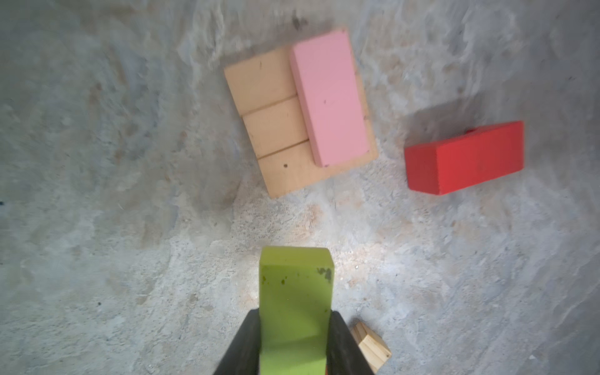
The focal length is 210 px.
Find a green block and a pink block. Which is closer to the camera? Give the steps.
Green block: pixel (297, 270), depth ≈ 8.5 cm
Pink block: pixel (319, 56), depth ≈ 10.7 cm
Depths: 8.5 < 10.7
Answer: green block
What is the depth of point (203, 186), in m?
0.139
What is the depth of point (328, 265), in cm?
8.5
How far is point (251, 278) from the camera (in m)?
0.155
